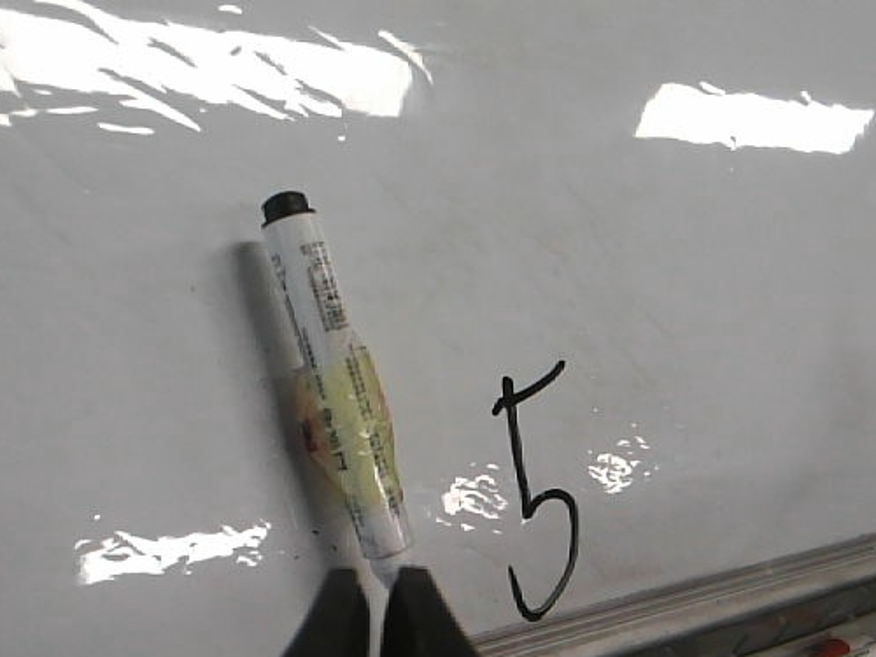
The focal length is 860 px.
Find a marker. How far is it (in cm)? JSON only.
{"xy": [354, 421], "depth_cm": 24.2}
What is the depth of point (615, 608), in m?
0.313
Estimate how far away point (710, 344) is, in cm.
35.1
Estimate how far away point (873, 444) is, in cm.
39.7
